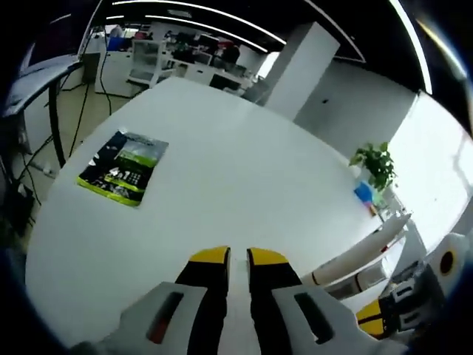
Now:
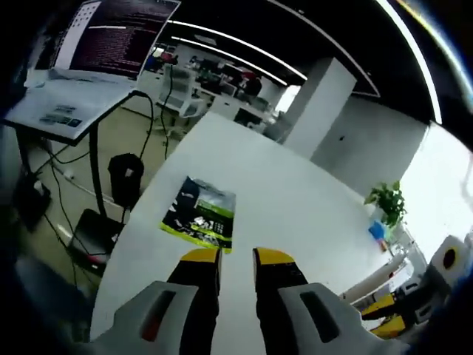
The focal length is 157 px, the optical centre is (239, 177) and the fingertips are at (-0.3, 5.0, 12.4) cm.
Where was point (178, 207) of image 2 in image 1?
[99, 161]
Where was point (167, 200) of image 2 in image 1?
[90, 155]
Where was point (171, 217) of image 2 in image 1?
[89, 171]
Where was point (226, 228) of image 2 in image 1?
[143, 178]
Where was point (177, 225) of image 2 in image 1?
[92, 178]
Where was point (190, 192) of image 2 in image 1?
[115, 145]
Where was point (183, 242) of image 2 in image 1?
[95, 196]
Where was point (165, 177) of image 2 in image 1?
[99, 135]
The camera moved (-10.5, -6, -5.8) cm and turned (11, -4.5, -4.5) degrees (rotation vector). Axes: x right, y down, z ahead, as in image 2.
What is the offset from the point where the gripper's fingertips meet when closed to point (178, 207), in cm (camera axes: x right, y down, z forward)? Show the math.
In image 1: (99, 161)
Lens distortion: too large to triangulate
Depth ≈ 25.5 cm
Right of the camera ≈ -10.6 cm
Down from the camera ≈ 5.2 cm
From the fingertips = (right, down, depth) - fingertips = (-10.6, 5.2, 25.5) - (-0.3, 5.0, 12.4) = (-10.3, 0.2, 13.1) cm
Between the fingers? no
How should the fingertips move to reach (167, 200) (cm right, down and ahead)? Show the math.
In image 1: (90, 155)
Lens distortion: too large to triangulate
Depth ≈ 25.7 cm
Right of the camera ≈ -12.8 cm
Down from the camera ≈ 4.0 cm
From the fingertips = (right, down, depth) - fingertips = (-12.8, 4.0, 25.7) - (-0.3, 5.0, 12.4) = (-12.5, -1.0, 13.3) cm
Between the fingers? no
